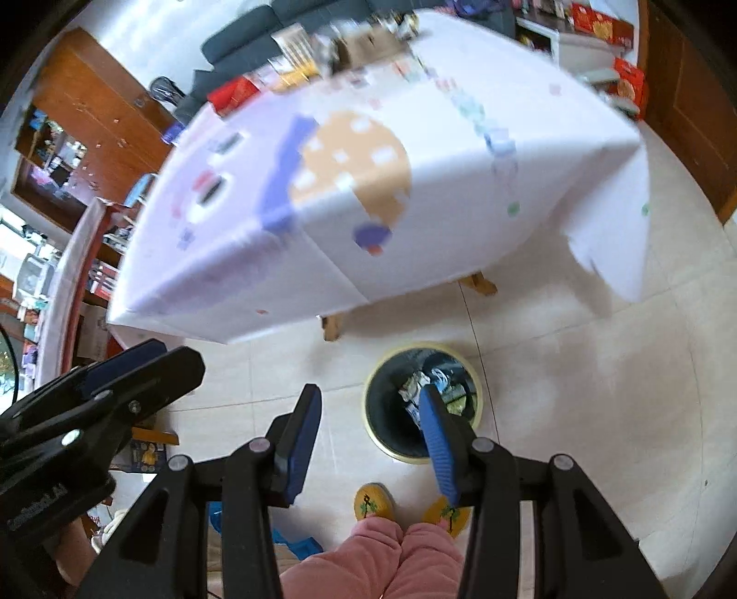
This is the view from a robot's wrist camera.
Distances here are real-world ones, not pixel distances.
spatial distance the point at <328, 277> to the point at <421, 328>:
23 inches
the point at <314, 324> vs the point at <195, 270> farther:
The point at <314, 324>
the point at <542, 416> range from camera:
24 inches
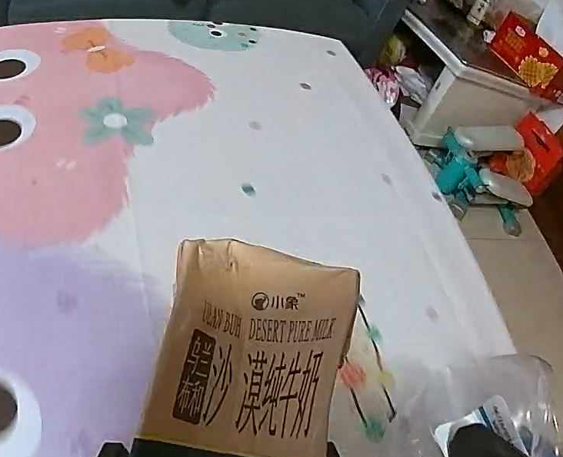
spatial distance the point at <14, 198> to the point at <500, 31>:
74 inches
the point at <226, 329> vs the point at <386, 346> farther:
The point at <386, 346>
the point at <500, 31> range from camera:
64 inches
